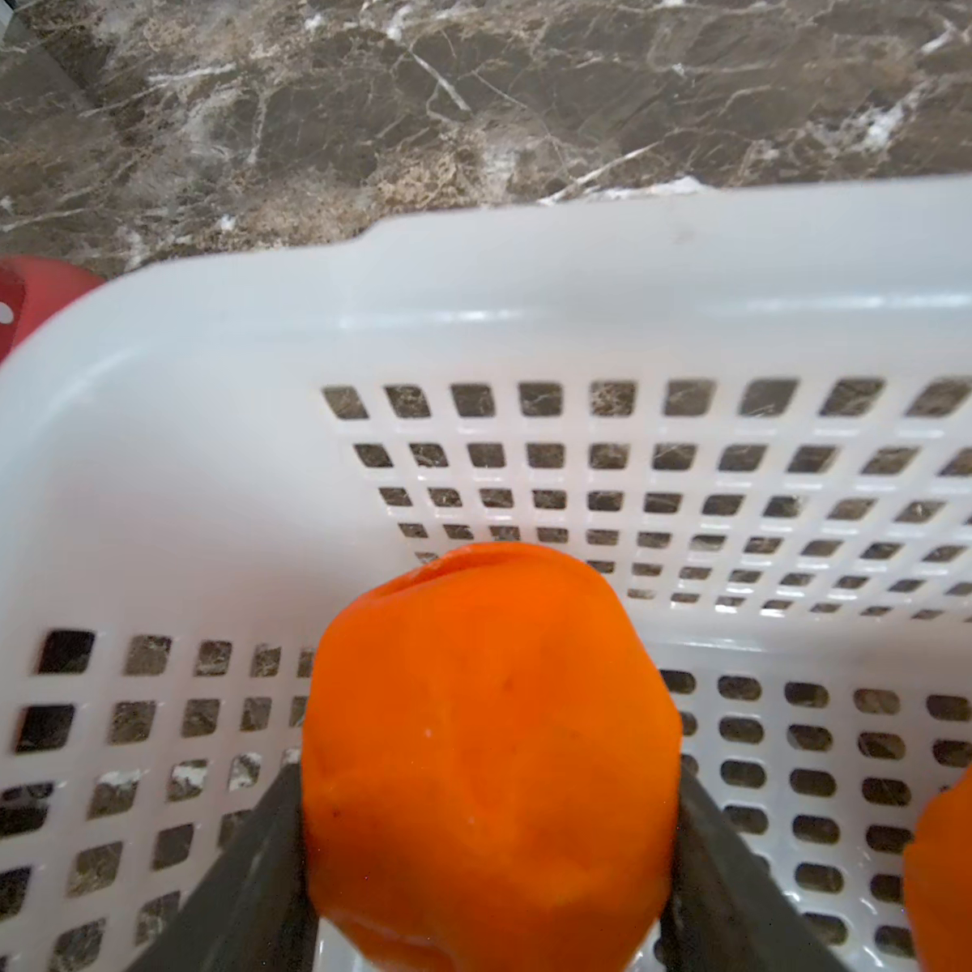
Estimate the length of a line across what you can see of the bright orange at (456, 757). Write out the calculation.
True span ~ 5.5 cm
Edge pixels: (303, 757), (678, 757)
Apparent span = 678 - 303 = 375 px
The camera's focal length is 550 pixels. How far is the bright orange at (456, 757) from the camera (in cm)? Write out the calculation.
Distance = focal length * true span / apparent span = 550 * 5.5 / 375 = 8.1 cm
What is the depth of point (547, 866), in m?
0.07
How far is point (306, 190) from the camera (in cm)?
22.3
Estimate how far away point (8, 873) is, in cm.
7.9
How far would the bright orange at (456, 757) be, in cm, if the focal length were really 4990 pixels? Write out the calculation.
Distance = focal length * true span / apparent span = 4990 * 5.5 / 375 = 73.2 cm
